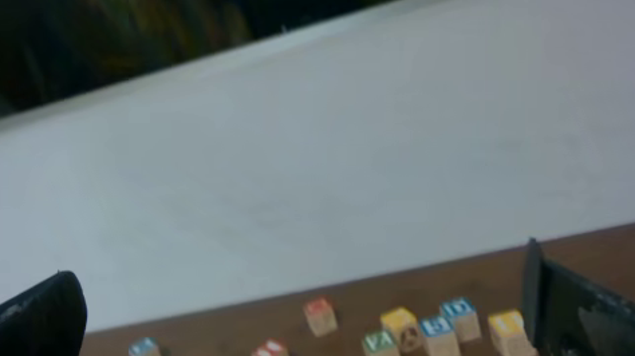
in-plane offset from the gripper's centerline to the yellow-faced cube seen at (509, 339): 20cm to the right, 27cm down
jaw tips to the yellow-faced cube seen at (509, 339) forward along the gripper's pointing direction: 23cm
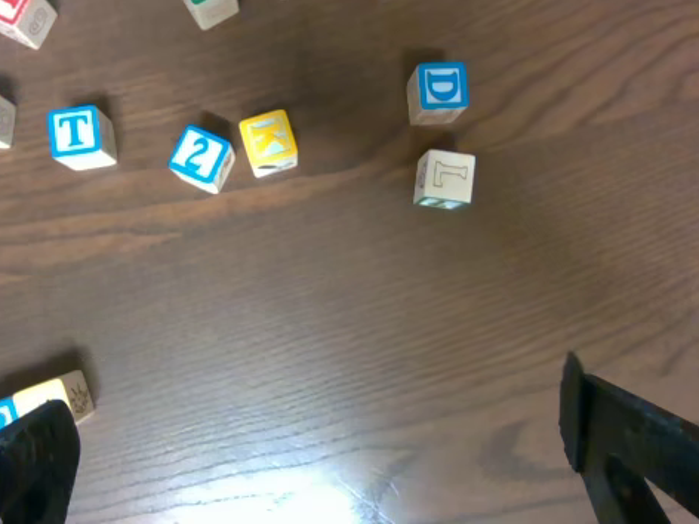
in-plane offset from the gripper's centerline to the yellow-faced cube seen at (264, 131): 3cm to the left, 2cm up
jaw tips to the white-faced cube seen at (202, 159) forward along the gripper's pointing direction: 22cm
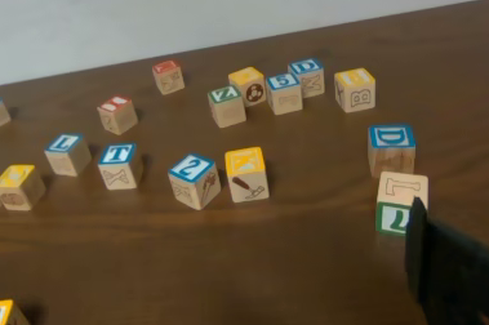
jaw tips to the yellow-faced cube seen at (355, 84) forward along the gripper's pointing direction: 30cm
